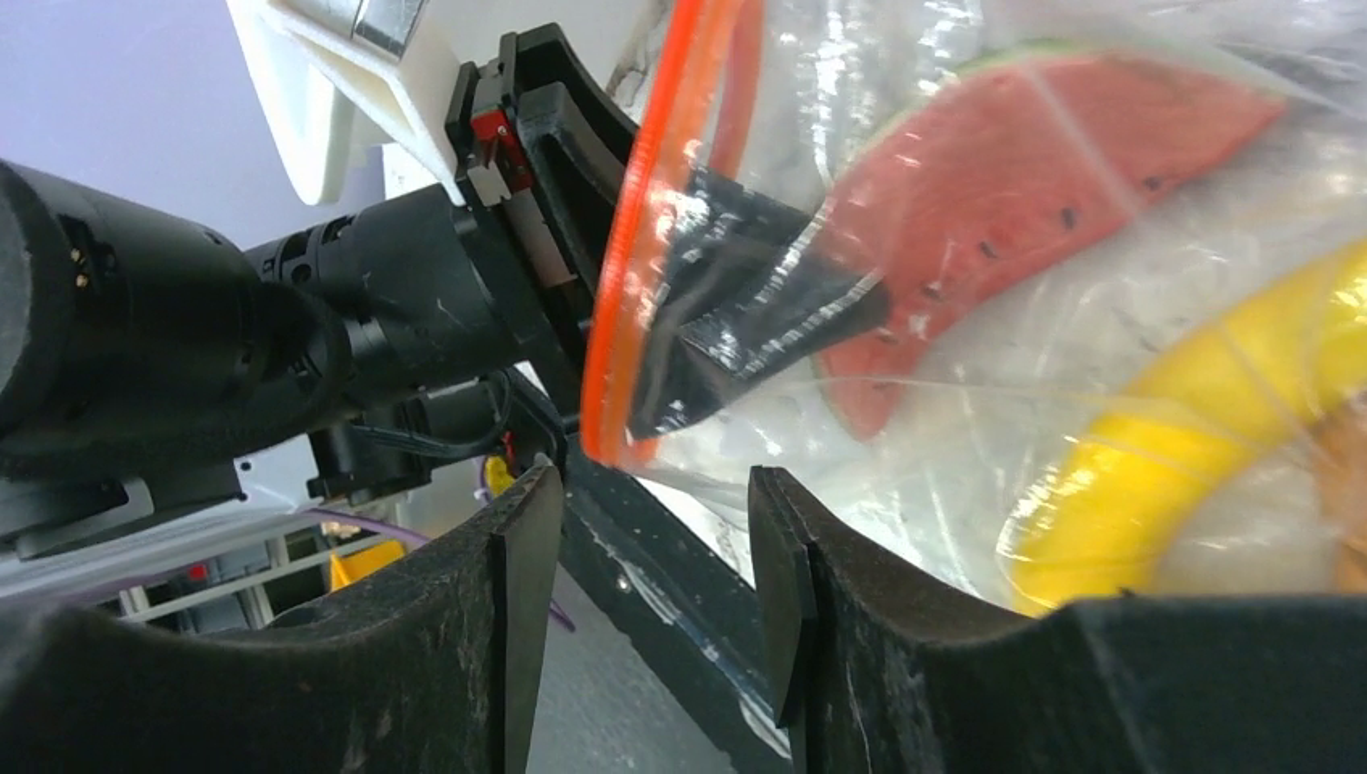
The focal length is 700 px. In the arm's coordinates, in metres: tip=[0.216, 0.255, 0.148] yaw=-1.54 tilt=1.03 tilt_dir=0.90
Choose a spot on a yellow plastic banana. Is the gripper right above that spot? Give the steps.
Yellow plastic banana: pixel (1264, 370)
Going straight down, the gripper lands at: (962, 380)
Offset right in the picture ≈ 0.074 m
Offset up in the picture ≈ 0.019 m
Picture right, in the arm's axes = (cos(yaw), sin(yaw)) = (cos(-1.54), sin(-1.54)) = (0.031, -1.000)
Picture up, in the arm's axes = (-sin(yaw), cos(yaw)) = (1.000, 0.031)
Move = offset right × picture right + offset up × picture up = 0.074 × (0.031, -1.000) + 0.019 × (1.000, 0.031) = (0.021, -0.073) m
Target = tip + move = (0.216, 0.255) + (0.021, -0.073) = (0.237, 0.182) m
Distance to move = √(0.021² + (-0.073)²) = 0.076 m
Lined up (within 0.02 m)? 0.076 ≥ 0.02, so no
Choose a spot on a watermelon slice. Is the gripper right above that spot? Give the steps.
Watermelon slice: pixel (1066, 133)
Going straight down, the gripper lands at: (962, 380)
Offset right in the picture ≈ 0.026 m
Offset up in the picture ≈ 0.072 m
Picture right, in the arm's axes = (cos(yaw), sin(yaw)) = (cos(-1.54), sin(-1.54)) = (0.031, -1.000)
Picture up, in the arm's axes = (-sin(yaw), cos(yaw)) = (1.000, 0.031)
Move = offset right × picture right + offset up × picture up = 0.026 × (0.031, -1.000) + 0.072 × (1.000, 0.031) = (0.073, -0.024) m
Target = tip + move = (0.216, 0.255) + (0.073, -0.024) = (0.289, 0.231) m
Distance to move = √(0.073² + (-0.024)²) = 0.077 m
Lined up (within 0.02 m)? 0.077 ≥ 0.02, so no
